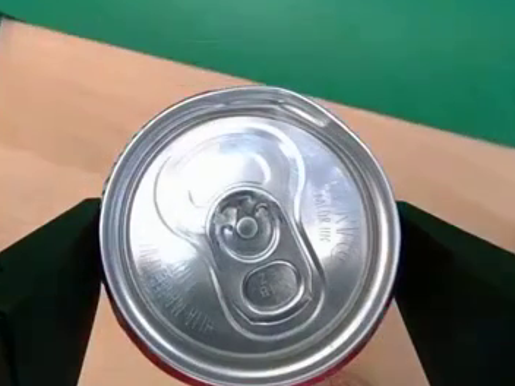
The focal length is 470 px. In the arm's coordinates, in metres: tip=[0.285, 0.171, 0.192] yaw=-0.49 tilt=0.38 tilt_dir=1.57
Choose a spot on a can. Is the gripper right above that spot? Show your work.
Can: at (249, 227)
Going straight down, the gripper lands at: (244, 220)
Gap right in the image ≈ 0.003 m
Gap up in the image ≈ 0.003 m
Image right, in the arm's axes = (cos(yaw), sin(yaw)) = (cos(-0.49), sin(-0.49)) = (0.882, -0.471)
Image up, in the arm's axes = (-sin(yaw), cos(yaw)) = (0.471, 0.882)
Move = gap right × image right + gap up × image up = 0.003 × (0.882, -0.471) + 0.003 × (0.471, 0.882) = (0.004, 0.001) m
New position = tip + move = (0.285, 0.171) + (0.004, 0.001) = (0.289, 0.172) m
Length of the move = √(0.004² + 0.001²) = 0.004 m
Lined up (within 0.02 m)? 0.004 < 0.02, so yes
